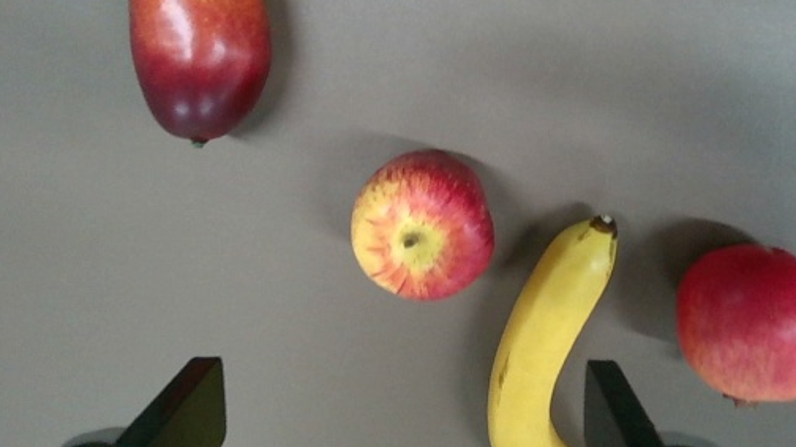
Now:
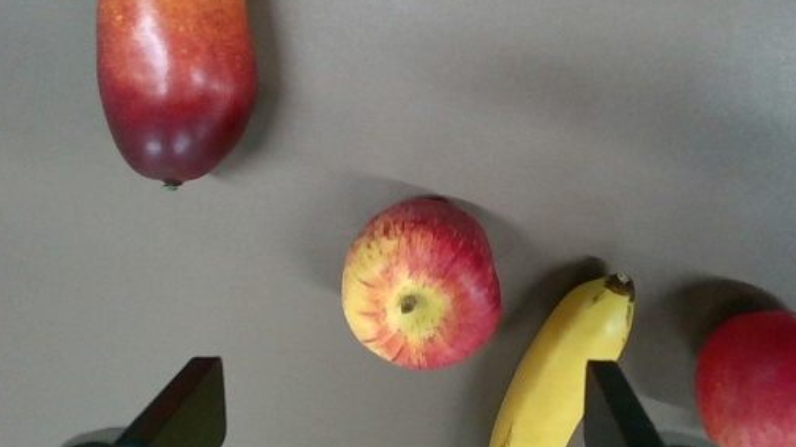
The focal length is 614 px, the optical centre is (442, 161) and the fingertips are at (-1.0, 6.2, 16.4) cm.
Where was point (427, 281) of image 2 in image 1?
[426, 219]
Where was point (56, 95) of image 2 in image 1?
[92, 69]
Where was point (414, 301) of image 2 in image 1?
[415, 237]
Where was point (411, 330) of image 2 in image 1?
[413, 264]
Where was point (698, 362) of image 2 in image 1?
[677, 294]
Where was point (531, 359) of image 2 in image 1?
[525, 295]
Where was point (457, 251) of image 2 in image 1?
[451, 191]
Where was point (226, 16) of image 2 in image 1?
out of view
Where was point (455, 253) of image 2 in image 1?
[450, 193]
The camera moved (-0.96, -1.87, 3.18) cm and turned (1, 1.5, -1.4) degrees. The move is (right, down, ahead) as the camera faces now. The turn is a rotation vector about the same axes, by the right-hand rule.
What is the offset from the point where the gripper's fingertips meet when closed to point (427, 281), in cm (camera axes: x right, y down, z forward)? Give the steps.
Match in image 1: (426, 219)
Lens distortion: small
With the camera's turn undone = (426, 219) rotated by (-1, -1.5, 1.4) degrees = (408, 229)
Parallax in y = 229 − 281 = -52 px
Pixels from centre = 229 − 161 = 68 px
Depth = (focal length × move down − pixels from centre × move ahead) / parallax = (614 × (-1.87) − 68 × 3.18) / (-52) = (-1148.18 − 216.24) / (-52) = -1364.42 / (-52) = 26.2 cm
Right of the camera = (x − centre x) × depth / focal length = (427 − 442) × 26.2 / 614 = -0.6 cm
Down from the camera = (y − centre y) × depth / focal length = (281 − 161) × 26.2 / 614 = 5.1 cm
Offset = (right, down, depth) − fingertips = (-0.6, 5.1, 26.2) − (-1.0, 6.2, 16.4) = (0.4, -1.1, 9.8) cm
Would closing now pinch that exact spot? no
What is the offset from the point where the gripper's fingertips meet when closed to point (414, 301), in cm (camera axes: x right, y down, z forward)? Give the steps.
Match in image 1: (415, 237)
Lens distortion: small
With the camera's turn undone = (415, 237) rotated by (-1, -1.5, 1.4) degrees = (397, 247)
Parallax in y = 247 − 301 = -54 px
Pixels from centre = 247 − 161 = 86 px
Depth = (focal length × move down − pixels from centre × move ahead) / parallax = (614 × (-1.87) − 86 × 3.18) / (-54) = (-1148.18 − 273.48) / (-54) = -1421.66 / (-54) = 26.3 cm
Right of the camera = (x − centre x) × depth / focal length = (414 − 442) × 26.3 / 614 = -1.2 cm
Down from the camera = (y − centre y) × depth / focal length = (301 − 161) × 26.3 / 614 = 6.0 cm
Offset = (right, down, depth) − fingertips = (-1.2, 6.0, 26.3) − (-1.0, 6.2, 16.4) = (-0.2, -0.2, 9.9) cm
Would closing now pinch that exact spot? no
